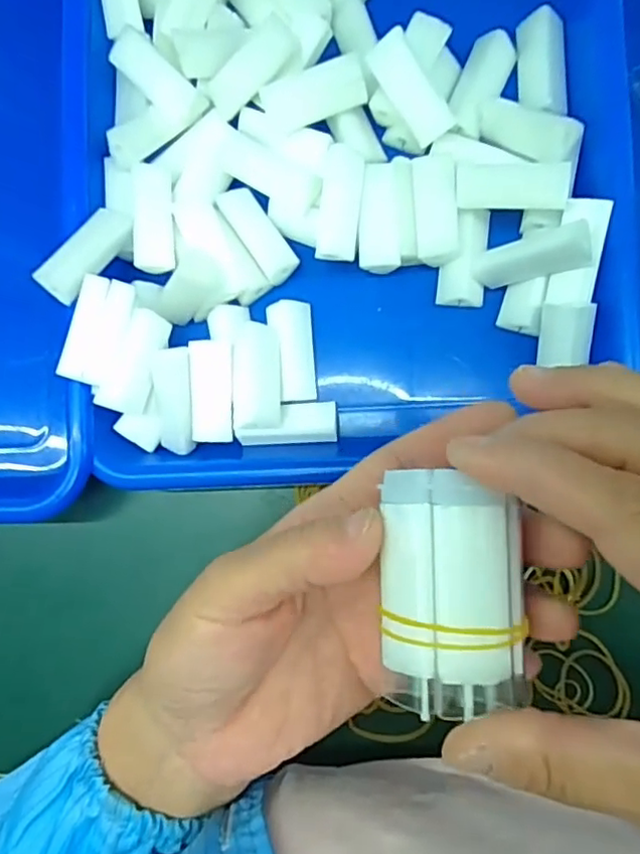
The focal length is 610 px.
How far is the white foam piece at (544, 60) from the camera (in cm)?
27.6
